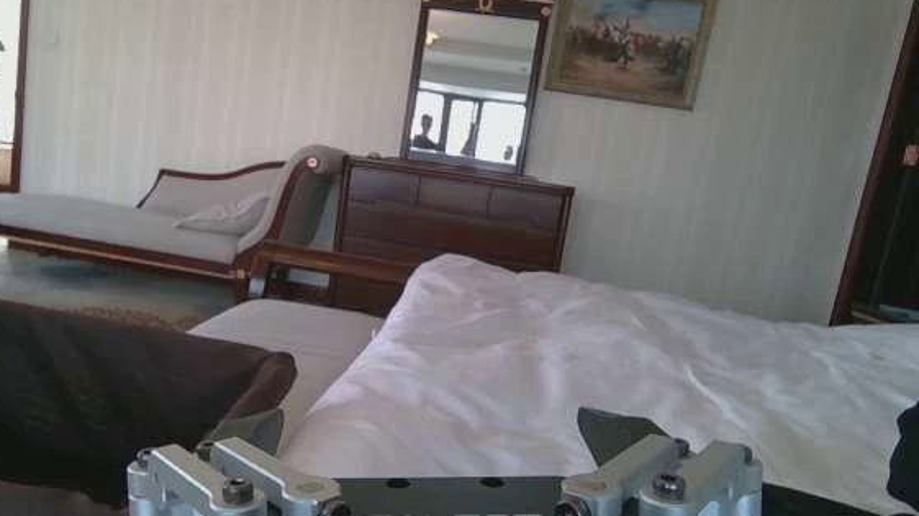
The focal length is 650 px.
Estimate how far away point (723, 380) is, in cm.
94.0
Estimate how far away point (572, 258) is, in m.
3.639
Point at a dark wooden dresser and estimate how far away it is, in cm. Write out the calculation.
Location: (407, 212)
Opposite edges: (341, 201), (564, 234)
Size in the image = sqrt((564 - 341)^2 + (234 - 201)^2) = 225 px
Physical size: about 111.9 cm
Depth = focal length * physical size / size in the image = 650 * 111.9 / 225 = 323.3 cm
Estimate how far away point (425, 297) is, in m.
1.176
